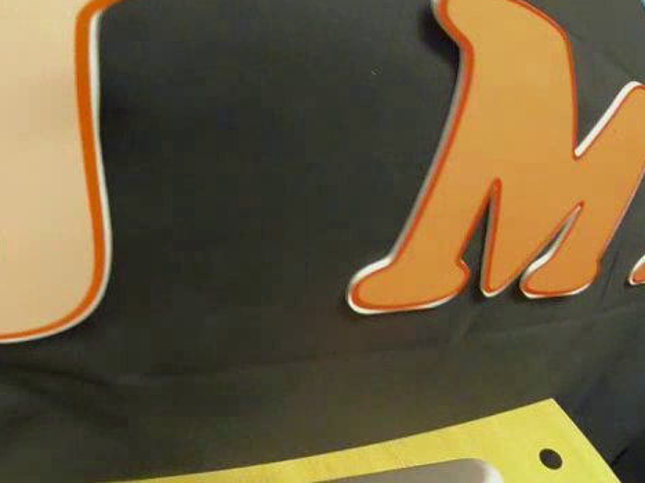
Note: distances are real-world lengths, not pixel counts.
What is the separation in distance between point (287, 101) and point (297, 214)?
0.274 ft

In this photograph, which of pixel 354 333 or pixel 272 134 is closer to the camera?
pixel 272 134

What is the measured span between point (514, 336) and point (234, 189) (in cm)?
44.2

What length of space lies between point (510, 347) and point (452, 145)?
15.12 inches

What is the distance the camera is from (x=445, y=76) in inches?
10.38

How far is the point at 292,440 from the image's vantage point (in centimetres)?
52.9

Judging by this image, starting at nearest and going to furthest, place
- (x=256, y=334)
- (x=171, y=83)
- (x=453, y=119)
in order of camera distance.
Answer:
(x=171, y=83)
(x=453, y=119)
(x=256, y=334)

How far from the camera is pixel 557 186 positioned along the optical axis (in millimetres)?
356

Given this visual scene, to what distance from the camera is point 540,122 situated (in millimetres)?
308

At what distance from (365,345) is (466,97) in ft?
0.873

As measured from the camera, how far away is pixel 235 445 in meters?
0.485

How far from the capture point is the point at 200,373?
34.9 centimetres

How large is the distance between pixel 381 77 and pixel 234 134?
0.315ft

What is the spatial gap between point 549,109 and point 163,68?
0.273 meters

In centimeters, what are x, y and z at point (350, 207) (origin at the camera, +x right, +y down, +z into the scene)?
(1.9, -2.6, 29.4)

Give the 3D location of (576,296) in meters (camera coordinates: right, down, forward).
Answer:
(0.358, 0.056, 0.548)

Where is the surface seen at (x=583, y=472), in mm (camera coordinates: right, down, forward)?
(579, 462, 687)

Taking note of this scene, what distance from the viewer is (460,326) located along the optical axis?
0.454 metres

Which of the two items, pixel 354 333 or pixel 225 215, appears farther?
pixel 354 333

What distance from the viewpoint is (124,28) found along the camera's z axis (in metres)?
0.179

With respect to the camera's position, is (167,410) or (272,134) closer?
(272,134)

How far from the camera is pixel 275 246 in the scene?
0.291 meters

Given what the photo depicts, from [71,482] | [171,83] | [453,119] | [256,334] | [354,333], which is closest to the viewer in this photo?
[171,83]
